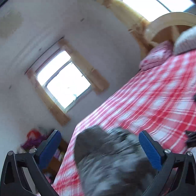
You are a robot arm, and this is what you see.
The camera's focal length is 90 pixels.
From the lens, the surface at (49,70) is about 2256 mm away.
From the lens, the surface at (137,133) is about 347 mm away.
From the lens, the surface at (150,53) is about 1097 mm away.
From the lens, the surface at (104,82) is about 2212 mm away.
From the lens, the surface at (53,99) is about 2181 mm away.
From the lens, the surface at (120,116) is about 608 mm away.
